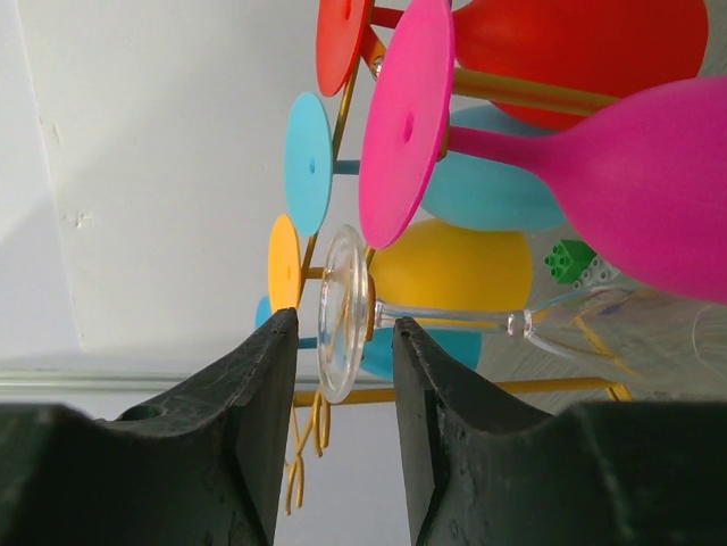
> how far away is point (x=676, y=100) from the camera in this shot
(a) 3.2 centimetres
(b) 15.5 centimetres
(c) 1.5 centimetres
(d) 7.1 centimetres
b
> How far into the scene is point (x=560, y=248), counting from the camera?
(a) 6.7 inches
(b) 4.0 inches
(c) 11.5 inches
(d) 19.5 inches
d
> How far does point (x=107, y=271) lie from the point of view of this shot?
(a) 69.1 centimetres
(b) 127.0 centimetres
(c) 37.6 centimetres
a
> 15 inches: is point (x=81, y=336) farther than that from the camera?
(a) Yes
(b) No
a
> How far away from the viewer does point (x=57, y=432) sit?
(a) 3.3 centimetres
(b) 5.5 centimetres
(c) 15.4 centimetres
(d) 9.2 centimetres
a
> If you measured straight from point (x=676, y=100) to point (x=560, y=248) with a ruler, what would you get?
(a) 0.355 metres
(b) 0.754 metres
a
